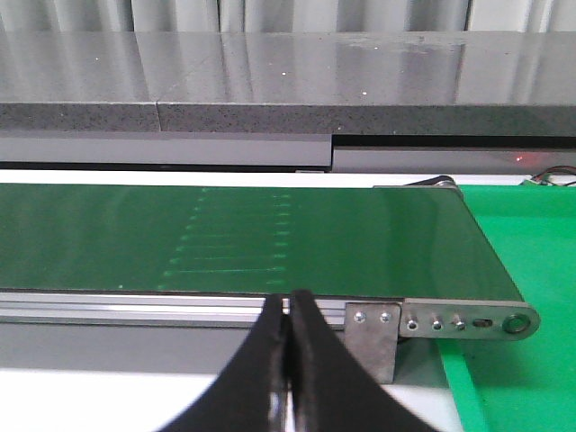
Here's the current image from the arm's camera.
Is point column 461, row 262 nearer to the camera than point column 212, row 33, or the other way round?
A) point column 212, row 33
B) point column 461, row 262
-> B)
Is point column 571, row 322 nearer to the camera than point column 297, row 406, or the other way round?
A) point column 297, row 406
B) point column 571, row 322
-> A)
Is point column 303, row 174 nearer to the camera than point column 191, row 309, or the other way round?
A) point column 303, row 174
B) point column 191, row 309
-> B)
